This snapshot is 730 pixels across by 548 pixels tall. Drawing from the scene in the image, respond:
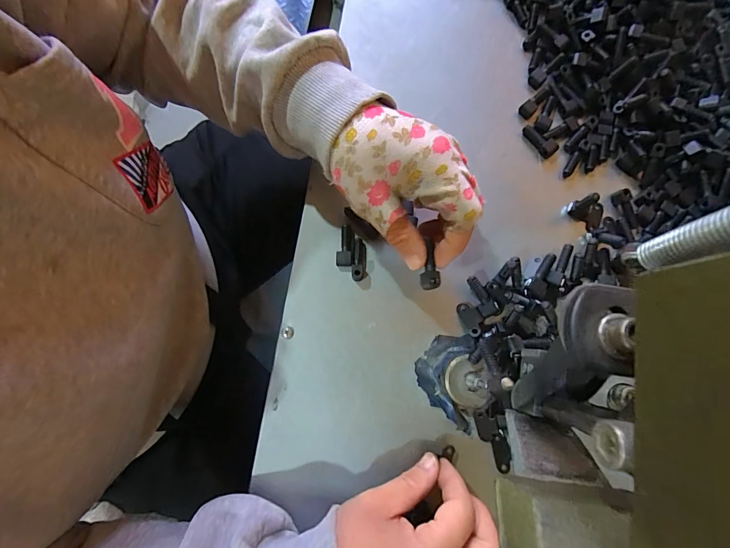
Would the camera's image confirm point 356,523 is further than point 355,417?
No

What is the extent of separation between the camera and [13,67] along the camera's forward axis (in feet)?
0.589

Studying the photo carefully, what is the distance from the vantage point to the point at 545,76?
35.0 centimetres

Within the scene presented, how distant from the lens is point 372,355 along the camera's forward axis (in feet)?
0.995

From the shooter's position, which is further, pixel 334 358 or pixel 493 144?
pixel 493 144

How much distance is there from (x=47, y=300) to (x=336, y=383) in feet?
0.644

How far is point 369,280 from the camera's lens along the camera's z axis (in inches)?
12.34

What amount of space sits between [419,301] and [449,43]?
0.256m

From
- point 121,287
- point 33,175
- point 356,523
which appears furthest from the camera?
point 121,287

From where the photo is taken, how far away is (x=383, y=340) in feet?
1.001

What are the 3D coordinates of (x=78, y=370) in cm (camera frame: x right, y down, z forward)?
(-17.0, 5.7, 22.0)

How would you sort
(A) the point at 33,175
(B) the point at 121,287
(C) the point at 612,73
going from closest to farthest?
1. (A) the point at 33,175
2. (B) the point at 121,287
3. (C) the point at 612,73

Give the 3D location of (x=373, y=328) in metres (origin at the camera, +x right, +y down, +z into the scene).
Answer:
(0.007, 0.045, 0.307)

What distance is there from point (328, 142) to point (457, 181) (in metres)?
0.085

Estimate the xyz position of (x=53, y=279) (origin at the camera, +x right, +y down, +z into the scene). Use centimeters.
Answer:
(-18.7, 0.3, 22.3)

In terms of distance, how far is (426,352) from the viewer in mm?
302

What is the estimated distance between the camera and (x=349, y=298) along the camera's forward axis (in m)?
0.311

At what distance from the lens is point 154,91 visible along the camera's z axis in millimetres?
293

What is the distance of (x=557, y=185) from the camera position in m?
0.342

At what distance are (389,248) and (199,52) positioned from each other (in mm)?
200

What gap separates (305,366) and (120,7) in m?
0.280

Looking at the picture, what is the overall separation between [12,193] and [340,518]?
10.06 inches

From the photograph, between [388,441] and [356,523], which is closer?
[356,523]
